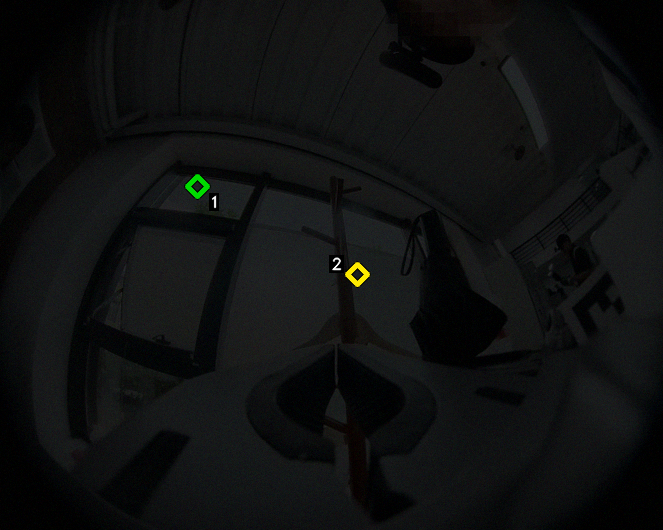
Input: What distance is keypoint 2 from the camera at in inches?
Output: 47.1 in
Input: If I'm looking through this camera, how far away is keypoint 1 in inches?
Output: 42.3 in
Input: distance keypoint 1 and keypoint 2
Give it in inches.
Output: 64.3 in
